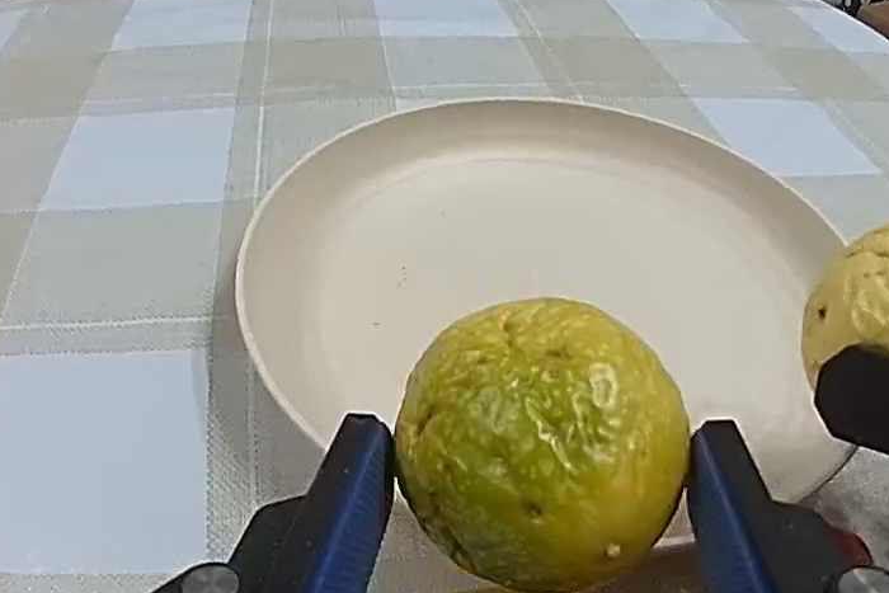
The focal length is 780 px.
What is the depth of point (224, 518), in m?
0.17
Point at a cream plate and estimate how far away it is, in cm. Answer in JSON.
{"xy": [421, 219], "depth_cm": 27.2}
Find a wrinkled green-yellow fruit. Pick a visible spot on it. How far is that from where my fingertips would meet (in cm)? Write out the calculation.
Where the fingertips would meet: pixel (537, 435), depth ≈ 13.1 cm
Wrinkled green-yellow fruit: pixel (541, 424), depth ≈ 10.5 cm
Forward = object depth - fingertip depth = 10.5 - 13.1 = -2.6 cm
Right of the fingertips ≈ 0.1 cm
Down from the fingertips ≈ -0.8 cm
Distance = √(forward² + right² + down²) = √((-2.6)² + 0.1² + (-0.8)²) = 2.7 cm
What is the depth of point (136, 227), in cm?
25.5
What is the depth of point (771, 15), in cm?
51.6
